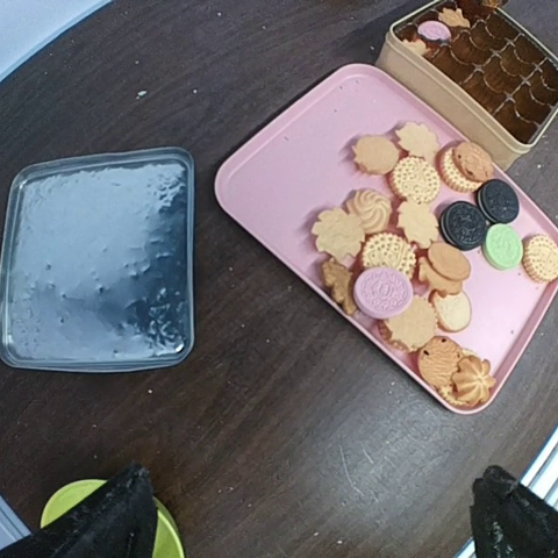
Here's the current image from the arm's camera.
claw alignment to the pink tray seen at x=295, y=171 (cm): 1.6 left / 4.6 up
the green cookie seen at x=502, y=247 left/right of gripper: right
forward distance from the fingertips along the gripper's pointing direction to the pink tray seen at x=295, y=171 (cm): 28.1
axial distance tip to the green cookie seen at x=502, y=247 (cm): 26.2
